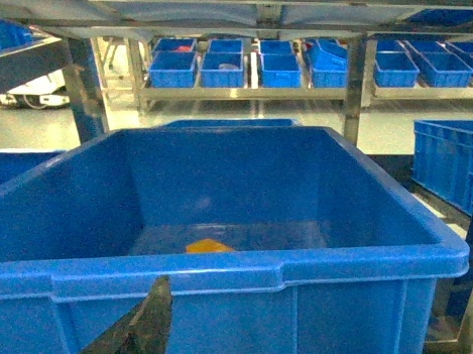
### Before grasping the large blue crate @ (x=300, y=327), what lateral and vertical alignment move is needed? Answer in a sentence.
The gripper is lined up with the large blue crate @ (x=300, y=327) once it moves 0.3in left and 4.5in down.

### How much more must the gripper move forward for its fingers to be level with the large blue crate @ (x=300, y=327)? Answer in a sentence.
Moving straight along its axis, the tool tip reaches the level of the large blue crate @ (x=300, y=327) after 4.3in.

